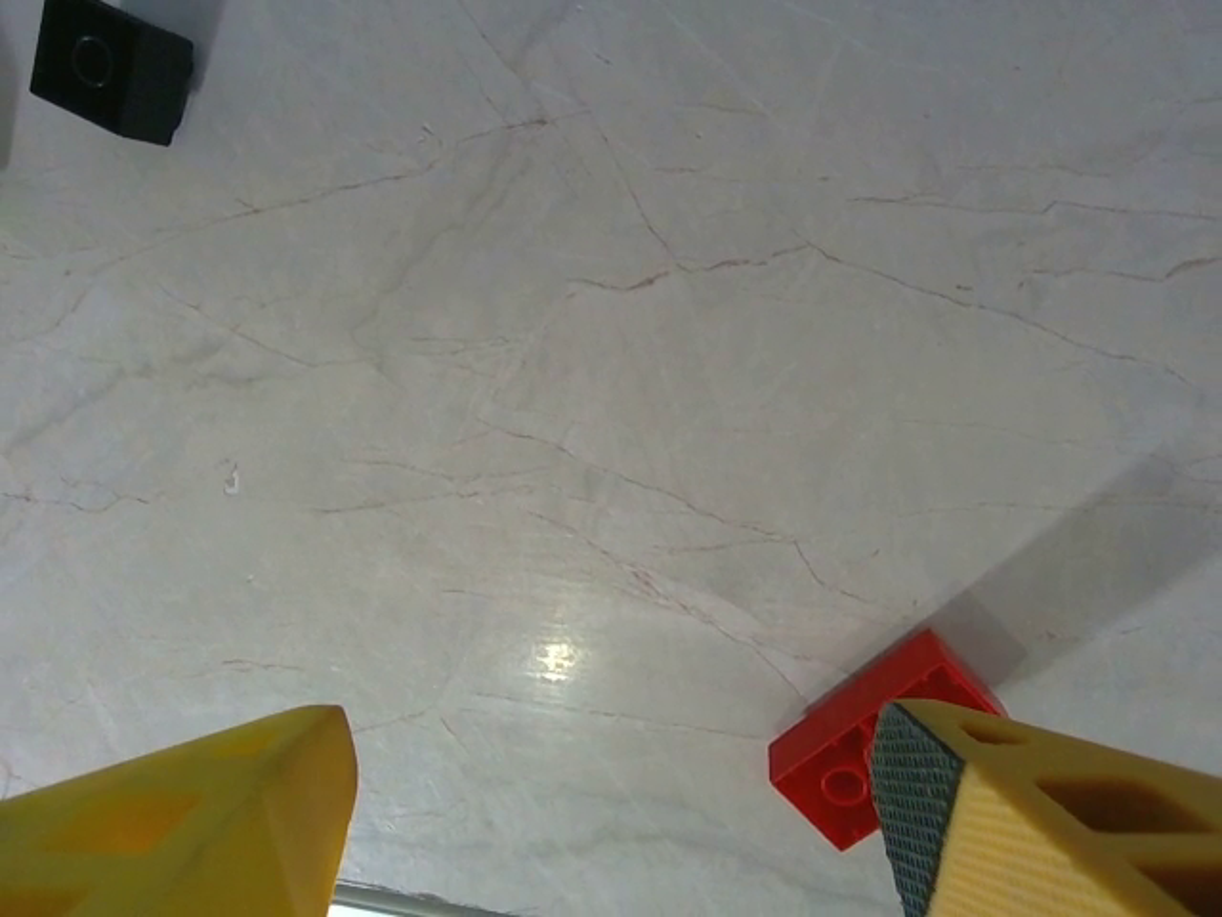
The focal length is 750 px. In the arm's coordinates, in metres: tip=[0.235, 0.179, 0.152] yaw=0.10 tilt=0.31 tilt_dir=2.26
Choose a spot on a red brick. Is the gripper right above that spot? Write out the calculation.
Red brick: at (835, 744)
Spot straight below the gripper: (691, 483)
Error right in the image ≈ 0.043 m
Error up in the image ≈ -0.073 m
Image right, in the arm's axes = (cos(yaw), sin(yaw)) = (cos(0.10), sin(0.10)) = (0.995, 0.100)
Image up, in the arm's axes = (-sin(yaw), cos(yaw)) = (-0.100, 0.995)
Move = error right × image right + error up × image up = 0.043 × (0.995, 0.100) + (-0.073) × (-0.100, 0.995) = (0.050, -0.068) m
New position = tip + move = (0.235, 0.179) + (0.050, -0.068) = (0.285, 0.111) m
Distance to move = √(0.050² + (-0.068)²) = 0.084 m
Lined up (within 0.02 m)? 0.084 ≥ 0.02, so no
